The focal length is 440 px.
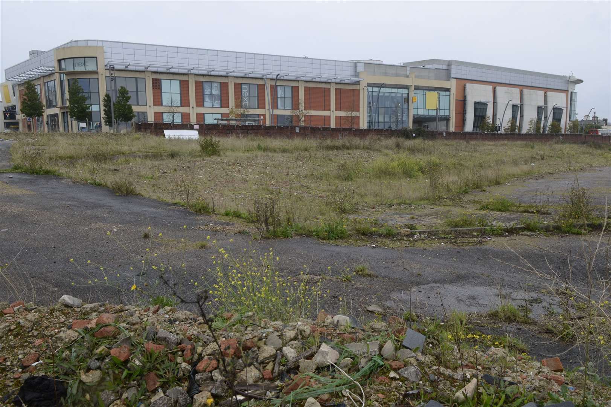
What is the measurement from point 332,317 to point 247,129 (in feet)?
102

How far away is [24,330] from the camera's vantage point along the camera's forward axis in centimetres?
378

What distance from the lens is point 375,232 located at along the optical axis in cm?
952

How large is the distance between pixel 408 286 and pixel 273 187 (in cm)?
998

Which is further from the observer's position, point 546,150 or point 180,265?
point 546,150

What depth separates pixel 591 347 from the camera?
4184mm

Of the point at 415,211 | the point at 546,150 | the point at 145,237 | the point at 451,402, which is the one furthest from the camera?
the point at 546,150

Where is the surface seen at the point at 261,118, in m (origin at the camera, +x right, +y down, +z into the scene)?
(-5.50, -10.52, 54.41)

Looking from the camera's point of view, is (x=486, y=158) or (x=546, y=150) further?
(x=546, y=150)

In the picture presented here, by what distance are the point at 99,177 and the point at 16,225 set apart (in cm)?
586

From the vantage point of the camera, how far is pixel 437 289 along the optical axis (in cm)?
614

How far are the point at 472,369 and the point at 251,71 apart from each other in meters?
61.4

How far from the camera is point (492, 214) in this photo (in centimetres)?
1142

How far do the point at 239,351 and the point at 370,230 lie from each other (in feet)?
21.2

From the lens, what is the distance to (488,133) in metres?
49.8

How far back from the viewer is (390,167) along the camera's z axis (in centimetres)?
1988

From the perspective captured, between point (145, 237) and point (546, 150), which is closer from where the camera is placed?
point (145, 237)

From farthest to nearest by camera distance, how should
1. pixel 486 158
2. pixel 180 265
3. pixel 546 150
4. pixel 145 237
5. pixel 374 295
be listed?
pixel 546 150, pixel 486 158, pixel 145 237, pixel 180 265, pixel 374 295

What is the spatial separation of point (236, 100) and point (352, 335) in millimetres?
58310

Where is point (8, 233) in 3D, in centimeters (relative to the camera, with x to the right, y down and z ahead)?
(-581, 59, 859)

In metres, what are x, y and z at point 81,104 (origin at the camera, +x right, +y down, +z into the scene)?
(-25.04, -11.03, 49.00)

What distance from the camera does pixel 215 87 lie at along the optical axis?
5822cm

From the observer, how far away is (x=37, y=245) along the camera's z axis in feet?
25.7
